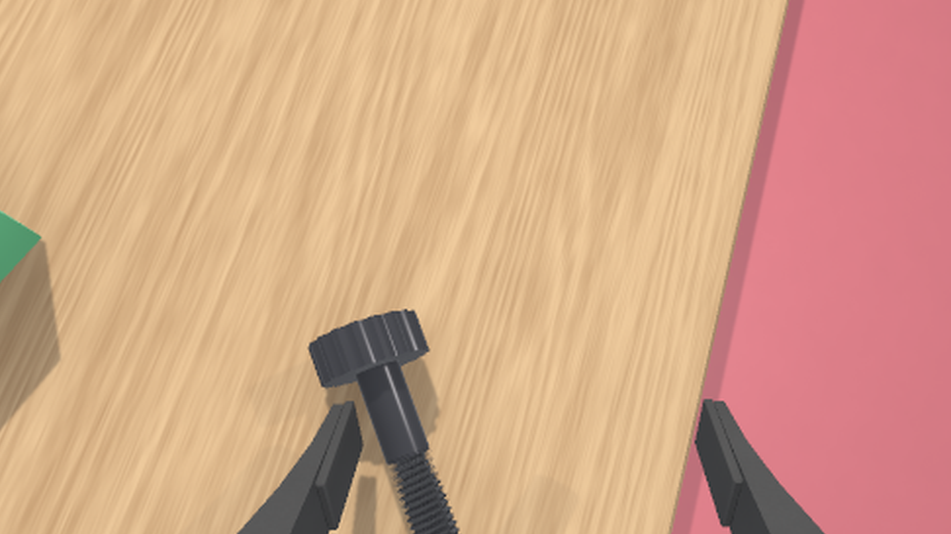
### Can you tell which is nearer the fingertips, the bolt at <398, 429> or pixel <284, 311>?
The bolt at <398, 429>

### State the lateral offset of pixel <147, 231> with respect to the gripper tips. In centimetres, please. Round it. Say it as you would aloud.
Left: ten centimetres

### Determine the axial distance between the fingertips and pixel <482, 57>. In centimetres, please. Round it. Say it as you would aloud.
Ten centimetres

